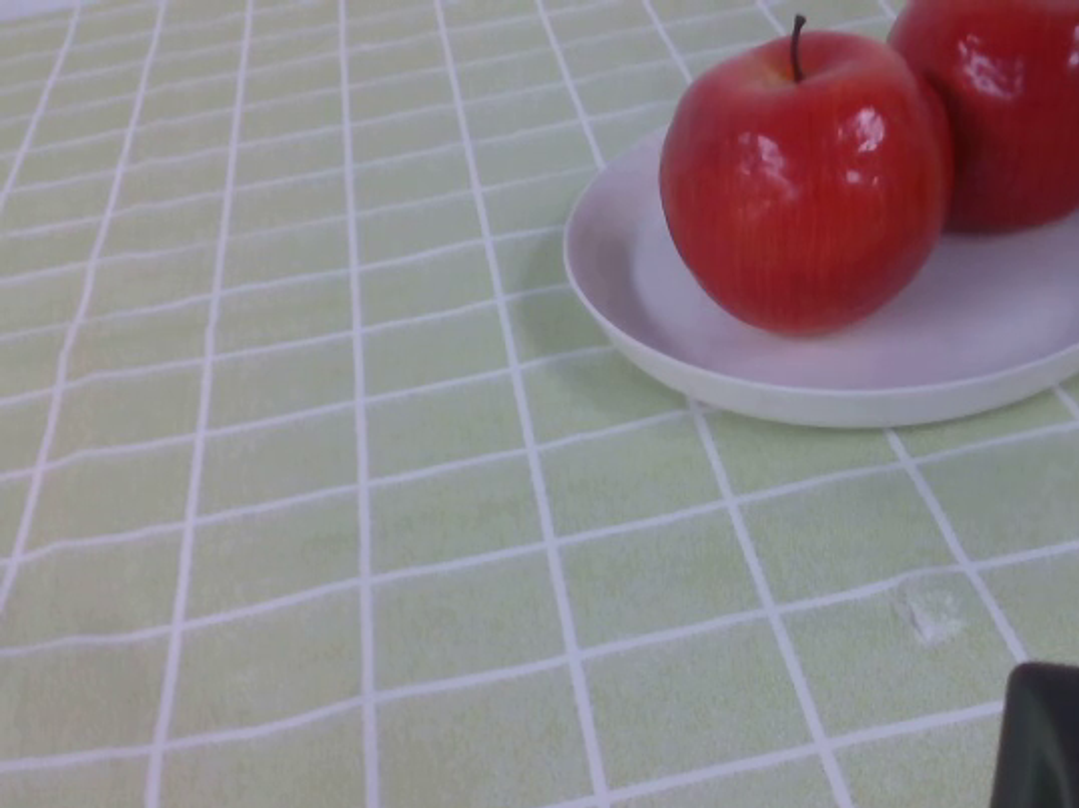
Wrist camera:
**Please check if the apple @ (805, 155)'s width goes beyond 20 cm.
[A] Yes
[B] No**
B

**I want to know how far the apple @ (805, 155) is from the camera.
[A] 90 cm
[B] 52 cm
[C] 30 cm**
C

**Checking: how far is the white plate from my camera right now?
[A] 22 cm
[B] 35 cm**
B

